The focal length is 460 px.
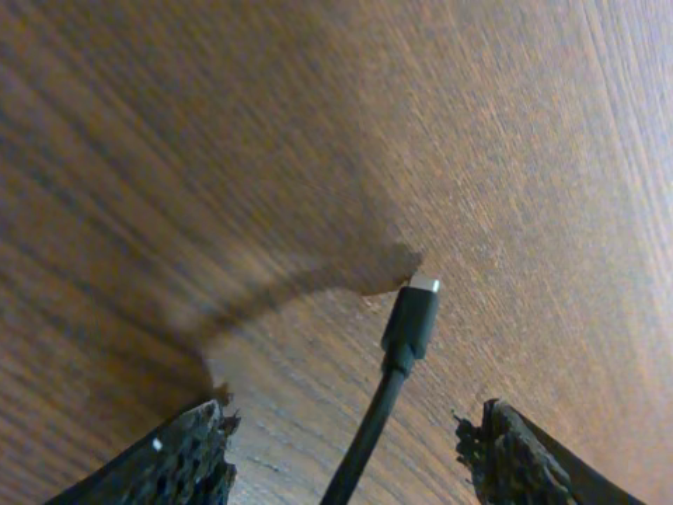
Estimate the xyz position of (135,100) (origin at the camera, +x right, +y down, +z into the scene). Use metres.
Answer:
(-0.037, -0.028, 0.086)

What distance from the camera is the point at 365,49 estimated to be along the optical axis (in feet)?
0.367

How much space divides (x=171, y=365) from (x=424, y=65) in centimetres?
9.8

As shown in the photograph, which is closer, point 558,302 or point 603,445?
point 558,302

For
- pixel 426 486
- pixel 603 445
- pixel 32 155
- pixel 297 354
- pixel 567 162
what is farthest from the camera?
pixel 603 445

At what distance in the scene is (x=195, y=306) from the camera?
0.318 feet

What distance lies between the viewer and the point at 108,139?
84 millimetres

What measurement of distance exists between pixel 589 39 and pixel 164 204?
6.41 inches

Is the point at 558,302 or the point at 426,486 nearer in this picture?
the point at 426,486

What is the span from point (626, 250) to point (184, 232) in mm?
194

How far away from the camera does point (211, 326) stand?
9.9cm

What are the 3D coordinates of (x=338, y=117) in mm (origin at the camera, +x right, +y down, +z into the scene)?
(1, -33, 110)

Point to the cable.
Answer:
(352, 449)

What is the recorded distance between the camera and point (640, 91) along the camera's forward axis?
0.189 metres

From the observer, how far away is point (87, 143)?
0.083 metres

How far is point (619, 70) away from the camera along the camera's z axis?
0.178m

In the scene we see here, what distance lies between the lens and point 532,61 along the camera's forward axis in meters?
0.147

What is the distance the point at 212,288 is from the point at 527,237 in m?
0.112
